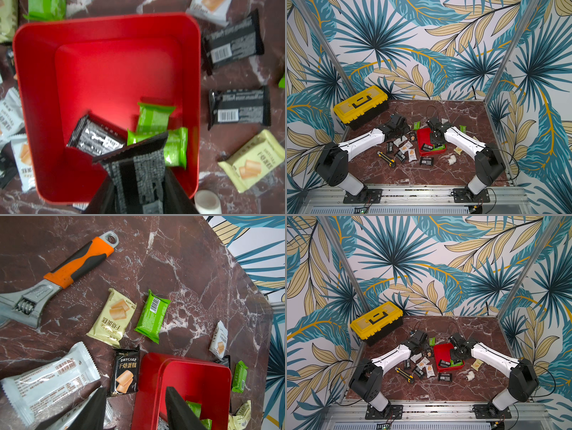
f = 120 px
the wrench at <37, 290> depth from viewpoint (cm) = 14.5
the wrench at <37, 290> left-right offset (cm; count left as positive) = 11.7
